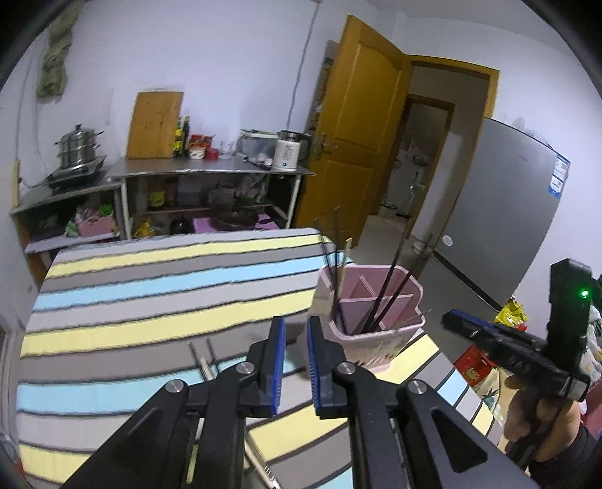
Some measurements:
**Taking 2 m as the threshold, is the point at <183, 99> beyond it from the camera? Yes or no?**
No.

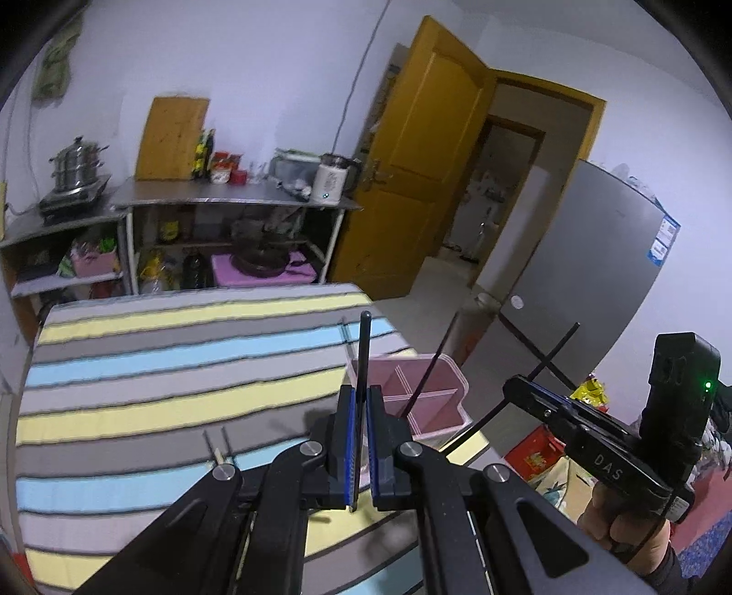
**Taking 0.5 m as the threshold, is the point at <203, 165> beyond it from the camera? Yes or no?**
Yes.

